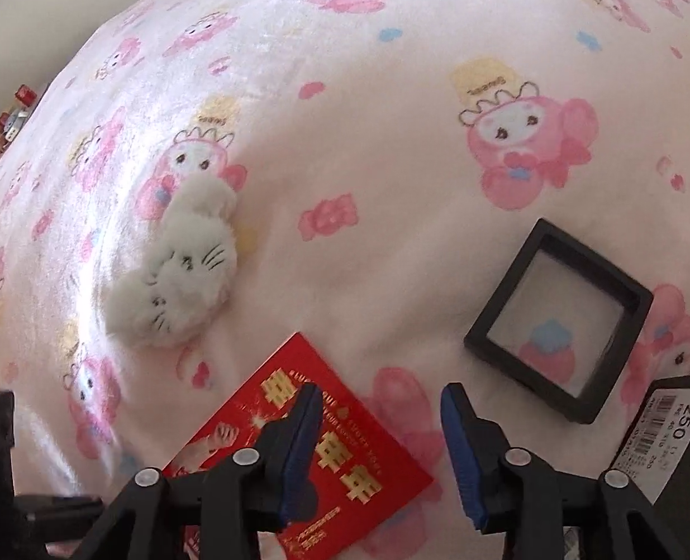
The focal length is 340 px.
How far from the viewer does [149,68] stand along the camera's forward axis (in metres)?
0.271

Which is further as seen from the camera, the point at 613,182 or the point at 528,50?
the point at 528,50

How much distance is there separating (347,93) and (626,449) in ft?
0.818

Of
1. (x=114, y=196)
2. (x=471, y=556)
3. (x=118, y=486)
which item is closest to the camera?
(x=471, y=556)

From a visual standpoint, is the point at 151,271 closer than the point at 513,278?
No

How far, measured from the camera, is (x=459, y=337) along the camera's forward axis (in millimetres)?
141

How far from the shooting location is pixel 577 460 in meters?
0.111

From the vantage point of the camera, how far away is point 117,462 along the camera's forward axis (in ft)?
0.548

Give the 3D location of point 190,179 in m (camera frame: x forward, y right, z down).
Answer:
(0.178, -0.089, -0.058)

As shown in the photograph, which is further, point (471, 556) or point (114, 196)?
point (114, 196)

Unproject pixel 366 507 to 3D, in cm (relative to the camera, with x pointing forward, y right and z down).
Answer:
(12.4, 0.7, 9.7)

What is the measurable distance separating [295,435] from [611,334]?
0.463 ft

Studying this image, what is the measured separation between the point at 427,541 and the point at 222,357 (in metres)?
0.131

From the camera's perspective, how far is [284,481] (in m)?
0.072

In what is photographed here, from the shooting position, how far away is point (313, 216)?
172mm

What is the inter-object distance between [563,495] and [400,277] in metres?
0.114

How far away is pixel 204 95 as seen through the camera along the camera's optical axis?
0.223 m

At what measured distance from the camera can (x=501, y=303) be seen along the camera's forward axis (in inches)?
5.24

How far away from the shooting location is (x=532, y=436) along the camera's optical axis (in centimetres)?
12.0

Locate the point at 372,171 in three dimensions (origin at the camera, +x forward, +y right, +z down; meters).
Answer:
(0.173, 0.014, -0.057)

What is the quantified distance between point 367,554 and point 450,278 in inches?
5.28

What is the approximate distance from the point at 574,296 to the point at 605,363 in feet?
0.115

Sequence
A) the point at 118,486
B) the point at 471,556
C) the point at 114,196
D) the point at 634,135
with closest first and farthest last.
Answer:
the point at 471,556 → the point at 634,135 → the point at 118,486 → the point at 114,196
